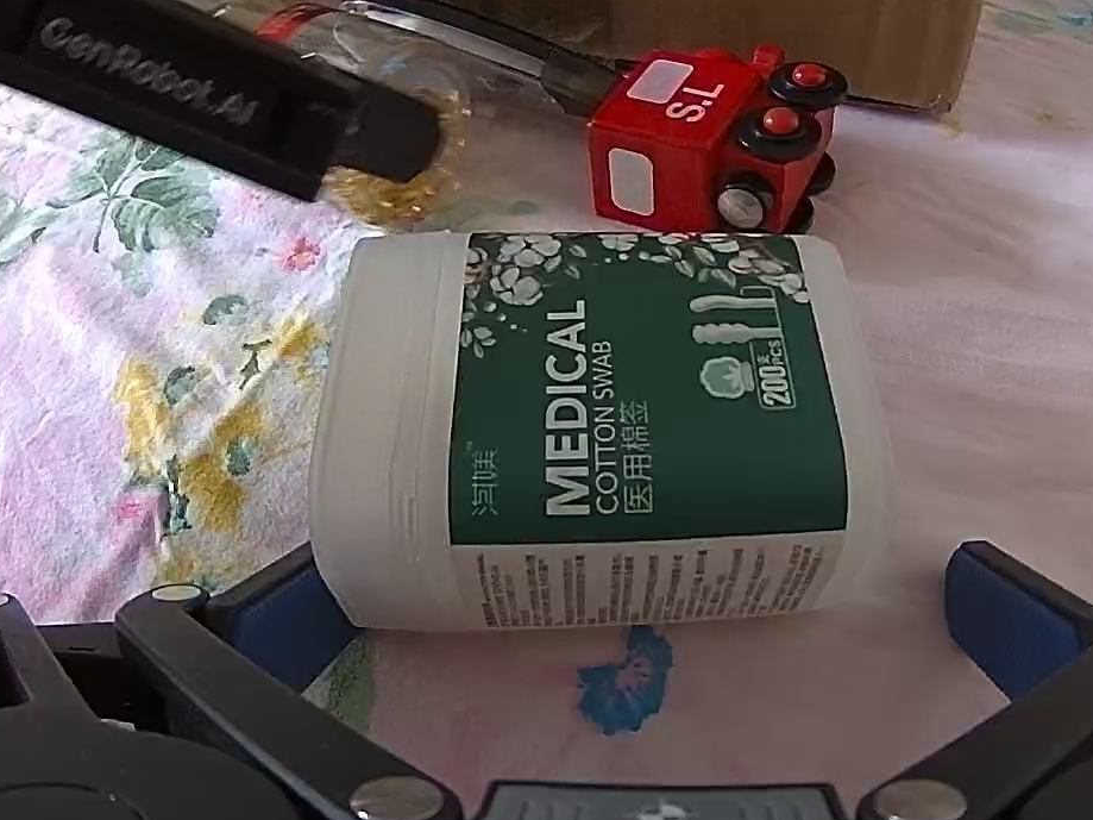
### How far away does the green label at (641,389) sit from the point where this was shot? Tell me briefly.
The estimated depth of the green label at (641,389) from the camera is 5.0 inches.

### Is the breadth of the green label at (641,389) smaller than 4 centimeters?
Nope

